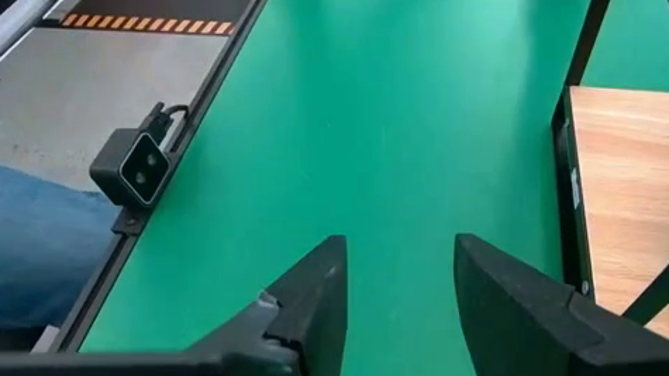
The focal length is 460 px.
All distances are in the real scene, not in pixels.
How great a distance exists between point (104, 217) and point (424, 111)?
294mm

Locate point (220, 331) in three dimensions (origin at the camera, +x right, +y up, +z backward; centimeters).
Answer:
(-1.6, -2.0, -6.4)

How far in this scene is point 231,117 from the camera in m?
0.438

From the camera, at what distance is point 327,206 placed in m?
0.355

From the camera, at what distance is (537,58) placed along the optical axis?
1.412ft

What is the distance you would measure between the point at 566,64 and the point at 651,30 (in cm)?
9.8

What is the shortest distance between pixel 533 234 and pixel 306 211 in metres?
0.166

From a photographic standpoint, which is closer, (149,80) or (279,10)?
(279,10)

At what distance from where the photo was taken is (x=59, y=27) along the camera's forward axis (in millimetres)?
2105

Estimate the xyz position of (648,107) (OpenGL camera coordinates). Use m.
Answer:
(0.222, 0.057, -0.309)

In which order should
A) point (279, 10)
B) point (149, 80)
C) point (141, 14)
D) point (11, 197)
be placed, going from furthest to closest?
point (141, 14) > point (149, 80) > point (279, 10) > point (11, 197)

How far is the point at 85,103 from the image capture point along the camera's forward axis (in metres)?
1.755

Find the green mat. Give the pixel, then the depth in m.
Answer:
(428, 107), 0.410 m

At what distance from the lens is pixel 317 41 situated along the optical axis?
0.492 m

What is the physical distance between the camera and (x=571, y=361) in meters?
0.058

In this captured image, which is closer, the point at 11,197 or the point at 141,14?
the point at 11,197

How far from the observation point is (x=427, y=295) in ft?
0.986

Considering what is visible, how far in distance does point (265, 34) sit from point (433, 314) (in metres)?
0.368
